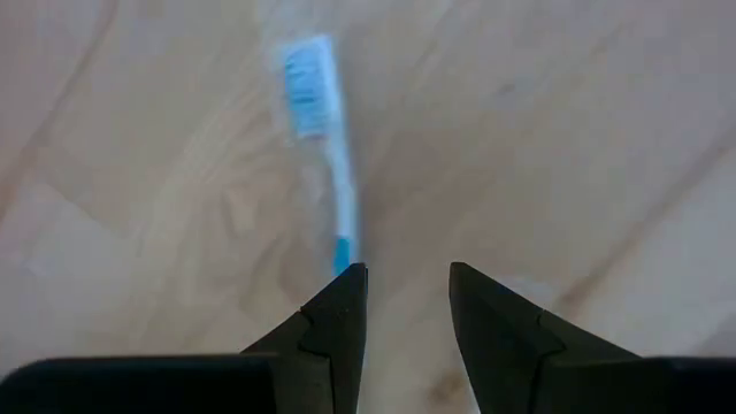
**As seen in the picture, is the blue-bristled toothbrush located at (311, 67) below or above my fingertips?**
The blue-bristled toothbrush located at (311, 67) appears above the fingertips in the picture.

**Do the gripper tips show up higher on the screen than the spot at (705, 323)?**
Yes.

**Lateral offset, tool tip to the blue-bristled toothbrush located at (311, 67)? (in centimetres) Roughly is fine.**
About 3 centimetres left.

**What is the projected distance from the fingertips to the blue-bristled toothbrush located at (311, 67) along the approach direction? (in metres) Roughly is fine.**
0.04 metres more.

